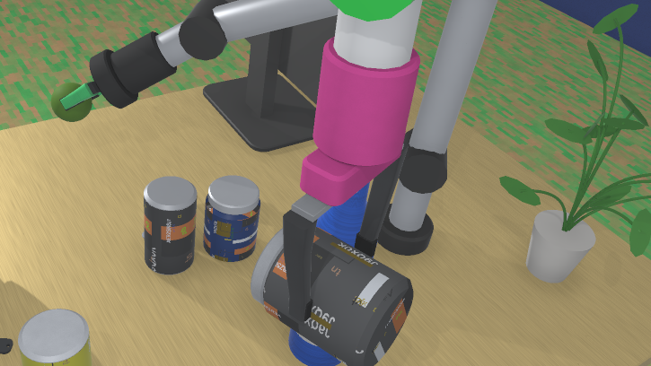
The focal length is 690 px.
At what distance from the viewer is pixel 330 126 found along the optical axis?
0.475m

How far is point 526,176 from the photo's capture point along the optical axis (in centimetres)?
121.8

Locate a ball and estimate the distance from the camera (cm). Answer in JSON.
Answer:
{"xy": [74, 111], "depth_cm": 95.8}

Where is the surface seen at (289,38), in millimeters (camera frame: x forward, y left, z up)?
(1121, 59, 236)

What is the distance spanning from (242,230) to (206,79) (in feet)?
6.861

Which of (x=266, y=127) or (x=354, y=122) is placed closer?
(x=354, y=122)

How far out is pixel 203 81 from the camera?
288.7 centimetres

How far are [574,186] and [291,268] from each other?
7.805 feet

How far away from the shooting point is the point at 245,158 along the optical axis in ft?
3.732

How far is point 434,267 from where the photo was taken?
100.2cm

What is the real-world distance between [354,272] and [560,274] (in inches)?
20.98

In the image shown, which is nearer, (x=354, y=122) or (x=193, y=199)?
(x=354, y=122)

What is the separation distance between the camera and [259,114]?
1217mm

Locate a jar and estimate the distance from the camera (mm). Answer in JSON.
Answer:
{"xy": [341, 299], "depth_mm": 560}

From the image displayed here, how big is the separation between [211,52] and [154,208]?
23.5 cm

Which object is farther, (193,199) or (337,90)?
(193,199)

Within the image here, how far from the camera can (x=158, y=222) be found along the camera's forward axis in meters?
0.851

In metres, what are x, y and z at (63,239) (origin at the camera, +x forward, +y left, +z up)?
(0.935, 0.359, -0.077)

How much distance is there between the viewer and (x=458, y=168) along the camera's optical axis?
47.49 inches
